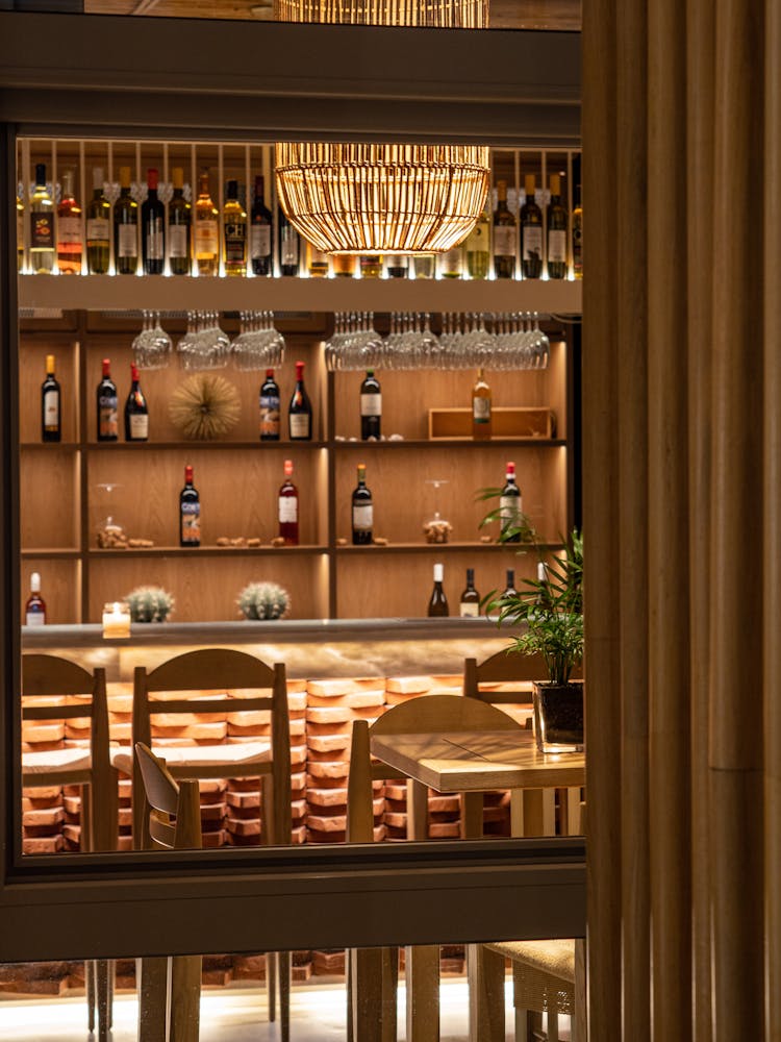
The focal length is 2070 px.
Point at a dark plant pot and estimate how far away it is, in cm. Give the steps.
Location: (558, 716)
Endpoints: (556, 684), (561, 751)
Apparent span = sqrt((561 - 556)^2 + (751 - 684)^2) = 67 px
Real span: about 15.3 cm
Depth = focal length * real span / apparent span = 2070 * 15.3 / 67 = 472.7 cm
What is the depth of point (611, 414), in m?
3.571
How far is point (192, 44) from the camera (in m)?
3.643
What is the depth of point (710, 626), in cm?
335.9
